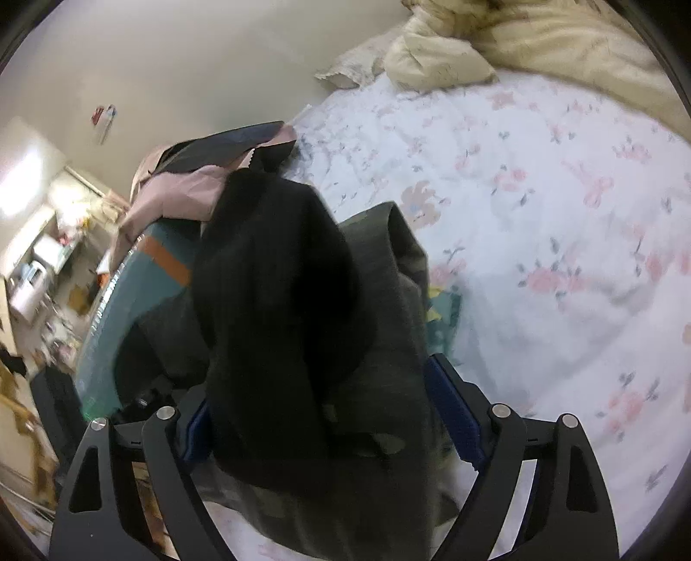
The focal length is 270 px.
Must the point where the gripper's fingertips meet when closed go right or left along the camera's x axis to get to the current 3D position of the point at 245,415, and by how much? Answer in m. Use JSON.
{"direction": "left", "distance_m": 0.030}

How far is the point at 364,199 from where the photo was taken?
0.35 meters

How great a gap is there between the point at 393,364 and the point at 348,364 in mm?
19

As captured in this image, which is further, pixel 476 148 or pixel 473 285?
pixel 476 148

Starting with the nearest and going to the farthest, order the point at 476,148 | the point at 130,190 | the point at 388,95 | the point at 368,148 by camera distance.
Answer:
1. the point at 476,148
2. the point at 368,148
3. the point at 388,95
4. the point at 130,190

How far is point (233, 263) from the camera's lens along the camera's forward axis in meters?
0.07

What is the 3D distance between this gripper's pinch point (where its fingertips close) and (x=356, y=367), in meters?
0.02

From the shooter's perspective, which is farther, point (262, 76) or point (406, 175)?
point (262, 76)

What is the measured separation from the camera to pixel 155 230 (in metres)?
0.56

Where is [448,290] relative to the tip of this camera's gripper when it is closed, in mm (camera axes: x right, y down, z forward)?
(87, -33, 66)

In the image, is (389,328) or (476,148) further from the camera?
(476,148)

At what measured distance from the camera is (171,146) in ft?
2.80

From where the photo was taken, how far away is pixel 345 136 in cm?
53.3

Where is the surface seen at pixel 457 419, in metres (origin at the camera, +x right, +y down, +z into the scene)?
(0.040, 0.044, 0.073)

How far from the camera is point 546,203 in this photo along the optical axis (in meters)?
0.17

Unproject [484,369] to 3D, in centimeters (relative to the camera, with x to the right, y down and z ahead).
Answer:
(10.2, 5.7, 15.5)

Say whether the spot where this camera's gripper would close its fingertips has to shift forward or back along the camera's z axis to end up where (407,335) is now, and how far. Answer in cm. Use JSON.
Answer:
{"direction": "back", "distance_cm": 2.0}

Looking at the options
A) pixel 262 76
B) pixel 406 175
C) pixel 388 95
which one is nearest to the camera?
pixel 406 175

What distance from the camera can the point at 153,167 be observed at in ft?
2.70

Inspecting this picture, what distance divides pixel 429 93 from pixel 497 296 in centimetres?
44.9

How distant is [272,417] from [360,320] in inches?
2.05

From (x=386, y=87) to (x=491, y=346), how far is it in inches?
26.65

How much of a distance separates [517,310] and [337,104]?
0.83 metres

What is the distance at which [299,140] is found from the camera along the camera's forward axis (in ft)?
2.47

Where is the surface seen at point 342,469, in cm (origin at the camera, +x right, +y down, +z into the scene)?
(0.3, 7.8, 9.4)

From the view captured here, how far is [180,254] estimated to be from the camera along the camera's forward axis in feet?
1.99

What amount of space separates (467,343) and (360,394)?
0.11 metres
